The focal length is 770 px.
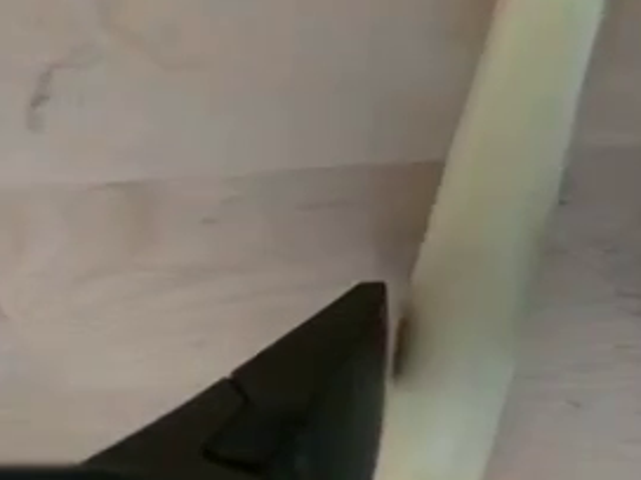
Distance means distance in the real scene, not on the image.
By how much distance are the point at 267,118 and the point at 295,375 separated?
1.35 inches

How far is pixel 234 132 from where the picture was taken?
9.9 cm

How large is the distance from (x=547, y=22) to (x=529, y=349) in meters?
0.054

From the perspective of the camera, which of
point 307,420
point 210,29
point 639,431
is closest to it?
point 307,420

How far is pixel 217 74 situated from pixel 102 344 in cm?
6.5

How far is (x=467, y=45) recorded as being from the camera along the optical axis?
0.080 metres

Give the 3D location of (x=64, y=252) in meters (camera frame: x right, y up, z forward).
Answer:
(-0.039, -0.002, 0.126)

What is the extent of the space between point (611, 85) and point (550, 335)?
0.043 m

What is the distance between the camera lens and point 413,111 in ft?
0.289

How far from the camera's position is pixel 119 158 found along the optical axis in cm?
10.9

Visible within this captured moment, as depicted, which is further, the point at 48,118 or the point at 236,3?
the point at 48,118

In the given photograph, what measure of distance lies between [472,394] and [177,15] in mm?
60

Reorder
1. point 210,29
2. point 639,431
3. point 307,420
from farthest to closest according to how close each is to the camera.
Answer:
point 639,431 > point 210,29 > point 307,420

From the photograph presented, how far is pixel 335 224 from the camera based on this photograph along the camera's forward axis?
0.342 feet

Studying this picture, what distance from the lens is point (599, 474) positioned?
125 millimetres

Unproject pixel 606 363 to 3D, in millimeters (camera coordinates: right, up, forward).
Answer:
(41, -18, 106)

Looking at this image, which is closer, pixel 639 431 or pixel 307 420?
pixel 307 420

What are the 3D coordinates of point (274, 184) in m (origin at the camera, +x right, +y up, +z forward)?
(-0.006, 0.007, 0.103)

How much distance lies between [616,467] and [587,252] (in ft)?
0.158

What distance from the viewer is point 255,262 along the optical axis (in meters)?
0.114

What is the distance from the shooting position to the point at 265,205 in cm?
10.6

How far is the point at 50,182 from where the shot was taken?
116 mm
